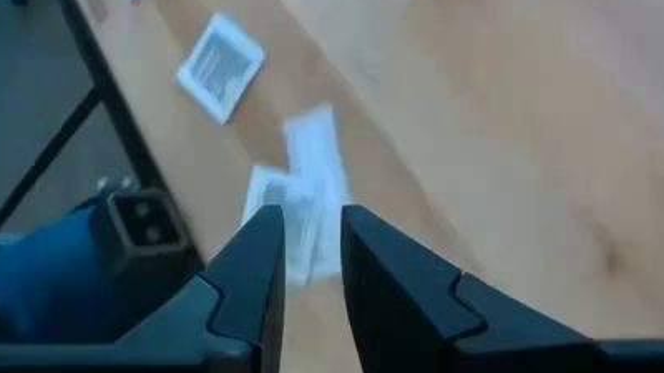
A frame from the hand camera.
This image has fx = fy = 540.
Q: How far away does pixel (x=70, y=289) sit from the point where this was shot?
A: 72.2 centimeters
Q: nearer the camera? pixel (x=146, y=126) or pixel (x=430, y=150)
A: pixel (x=430, y=150)
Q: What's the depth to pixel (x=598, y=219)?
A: 23.2 centimeters
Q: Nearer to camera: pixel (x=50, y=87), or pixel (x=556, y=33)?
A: pixel (x=556, y=33)
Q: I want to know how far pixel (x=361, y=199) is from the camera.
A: 28.4 centimeters
